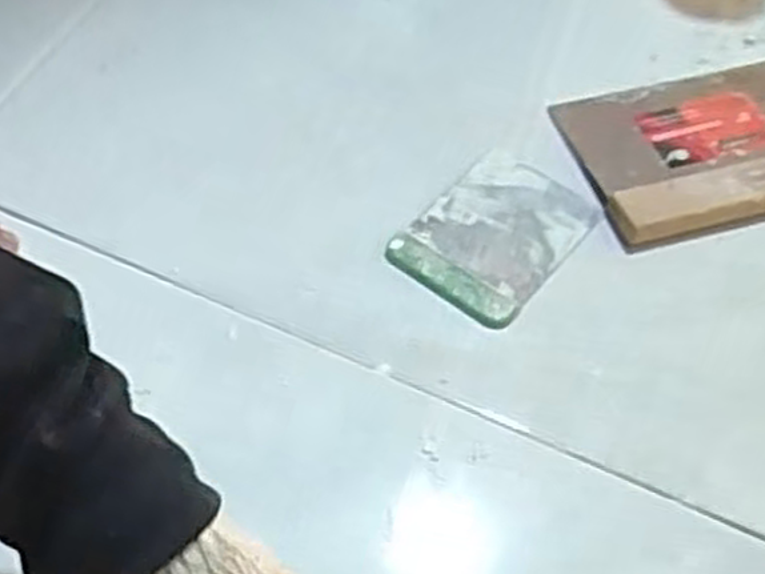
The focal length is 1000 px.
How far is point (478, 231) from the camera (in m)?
0.566
